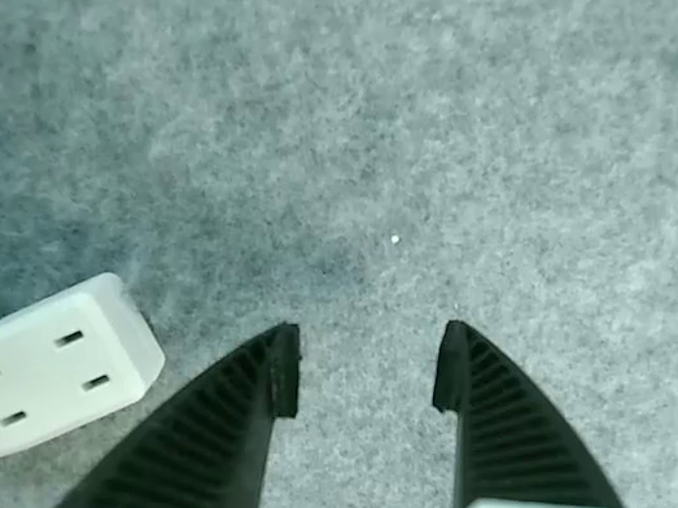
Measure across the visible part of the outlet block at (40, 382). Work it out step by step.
Physical span ≈ 2.9 cm
Endpoints: (10, 315), (63, 434)
Span in pixels = √((63 - 10)² + (434 - 315)²) = 130 px
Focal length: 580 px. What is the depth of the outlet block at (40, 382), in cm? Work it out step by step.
Distance from the camera = focal length · physical span / span in pixels = 580 · 2.9 / 130 = 12.9 cm
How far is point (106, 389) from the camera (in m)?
0.130
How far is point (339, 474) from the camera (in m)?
0.159
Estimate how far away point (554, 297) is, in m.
0.151
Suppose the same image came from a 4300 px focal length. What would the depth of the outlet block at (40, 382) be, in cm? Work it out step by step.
Distance from the camera = focal length · physical span / span in pixels = 4300 · 2.9 / 130 = 95.9 cm
